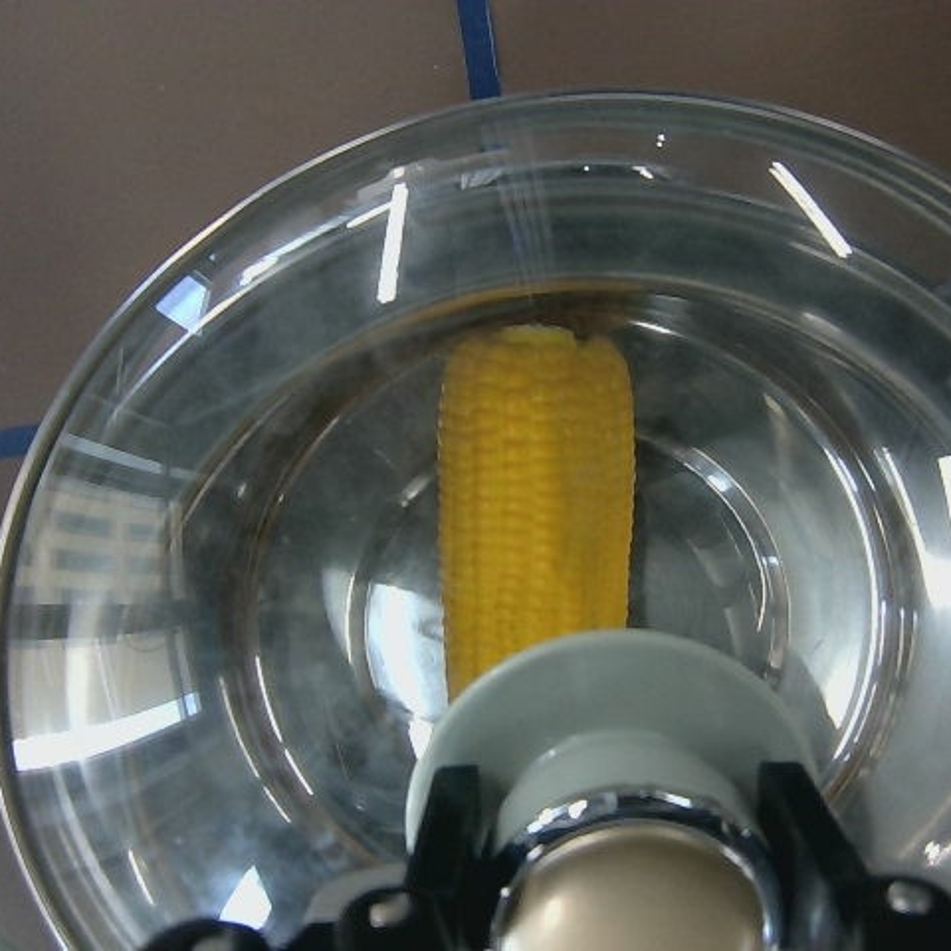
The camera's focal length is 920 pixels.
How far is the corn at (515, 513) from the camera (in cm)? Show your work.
Actual size ~ 5.0 cm
Edge pixels: (438, 513), (633, 513)
Size in the image = 633 - 438 = 195 px
Distance from the camera = focal length * actual size / size in the image = 920 * 5.0 / 195 = 23.6 cm
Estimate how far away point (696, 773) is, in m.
0.135
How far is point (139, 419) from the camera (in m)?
0.177
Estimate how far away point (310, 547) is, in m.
0.252
